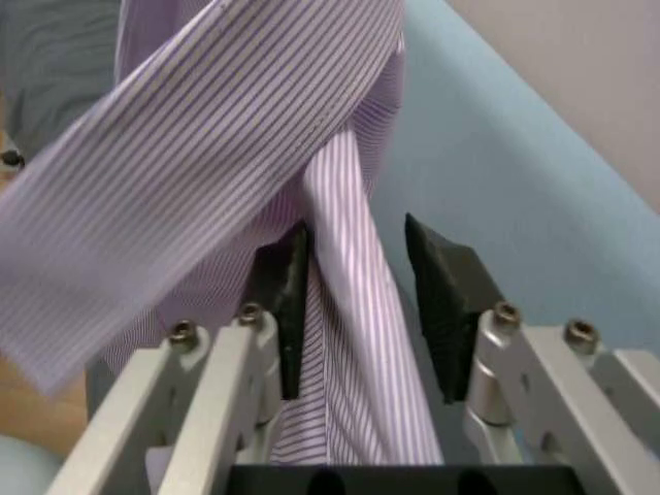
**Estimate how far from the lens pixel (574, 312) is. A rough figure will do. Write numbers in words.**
fifty-two centimetres

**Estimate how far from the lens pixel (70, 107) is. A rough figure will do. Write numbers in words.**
fifty-seven centimetres

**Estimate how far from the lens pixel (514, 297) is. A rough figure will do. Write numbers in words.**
fifty-eight centimetres

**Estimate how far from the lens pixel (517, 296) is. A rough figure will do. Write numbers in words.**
fifty-eight centimetres

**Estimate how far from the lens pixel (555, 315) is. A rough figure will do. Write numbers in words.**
fifty-four centimetres

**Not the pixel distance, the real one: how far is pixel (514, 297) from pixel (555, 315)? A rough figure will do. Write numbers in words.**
seven centimetres

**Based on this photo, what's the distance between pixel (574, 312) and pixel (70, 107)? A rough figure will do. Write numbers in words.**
eighty-seven centimetres

